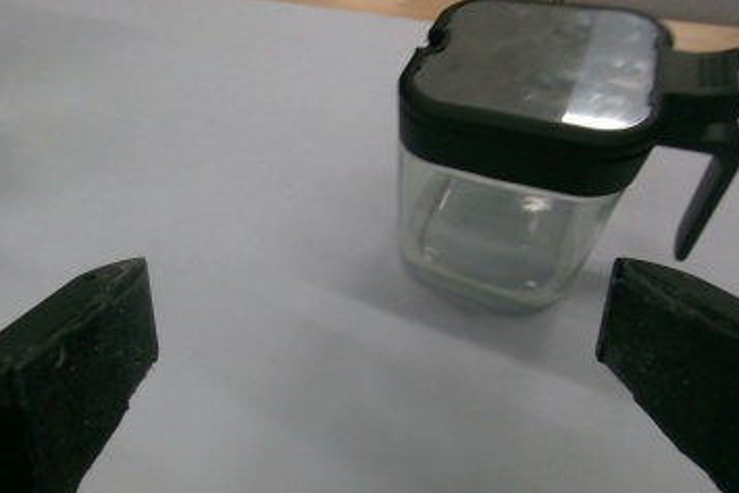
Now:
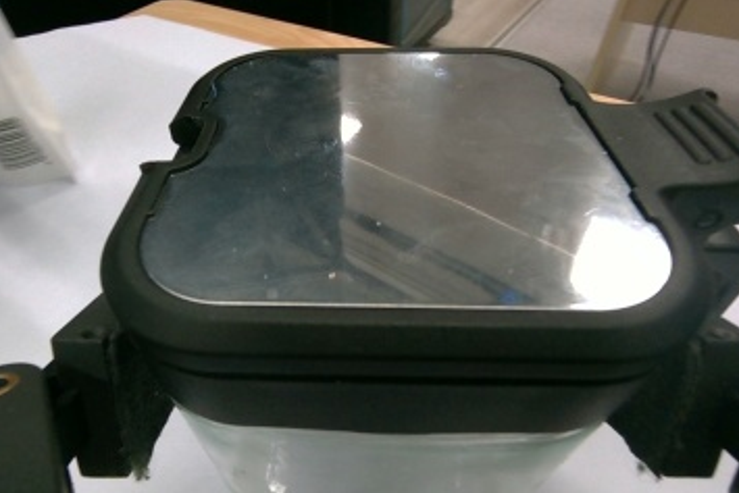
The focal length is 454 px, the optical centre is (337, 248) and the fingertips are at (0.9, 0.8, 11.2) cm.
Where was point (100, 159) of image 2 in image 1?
[7, 98]
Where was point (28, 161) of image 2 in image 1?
out of view
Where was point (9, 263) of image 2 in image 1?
out of view
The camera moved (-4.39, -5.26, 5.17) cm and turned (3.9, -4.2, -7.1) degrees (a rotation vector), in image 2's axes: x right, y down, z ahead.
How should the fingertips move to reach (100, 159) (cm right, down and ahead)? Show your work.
In image 1: (7, 98)
Lens distortion: small
With the camera's turn undone = (7, 98) rotated by (-3.9, 4.2, 7.1) degrees = (79, 103)
Disparity in y = 103 - 159 = -56 px
Pixels from centre = 103 - 248 = -145 px
Depth = (focal length * move down - pixels from centre * move ahead) / disparity = (454 * (-5.26) - (-145) * 5.17) / (-56) = (-2388.04 - (-749.65)) / (-56) = -1638.39 / (-56) = 29.3 cm
Right of the camera = (x - centre x) * depth / focal length = (100 - 337) * 29.3 / 454 = -15.3 cm
Down from the camera = (y - centre y) * depth / focal length = (159 - 248) * 29.3 / 454 = -5.7 cm
From the fingertips = (right, down, depth) - fingertips = (-15.3, -5.7, 29.3) - (0.9, 0.8, 11.2) = (-16.2, -6.5, 18.1) cm
Between the fingers? no
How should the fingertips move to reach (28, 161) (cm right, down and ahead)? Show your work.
In image 1: out of view, so can't triangulate
Depth ~ 26.4 cm
Right of the camera ~ -18.2 cm
Down from the camera ~ -5.2 cm
From the fingertips = (right, down, depth) - fingertips = (-18.2, -5.2, 26.4) - (0.9, 0.8, 11.2) = (-19.1, -6.0, 15.2) cm
Between the fingers? no
